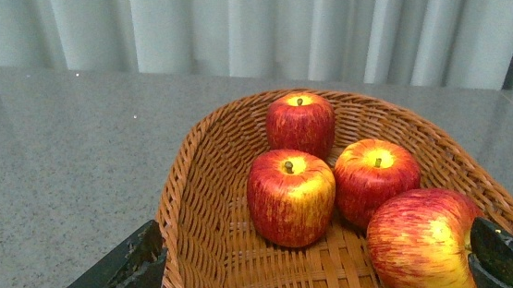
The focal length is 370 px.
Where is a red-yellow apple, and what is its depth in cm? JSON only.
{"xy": [291, 185], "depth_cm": 26.2}
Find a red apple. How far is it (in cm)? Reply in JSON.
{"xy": [419, 245], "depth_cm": 21.4}
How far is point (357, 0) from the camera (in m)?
0.618
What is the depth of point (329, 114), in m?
0.359
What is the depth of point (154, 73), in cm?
68.2
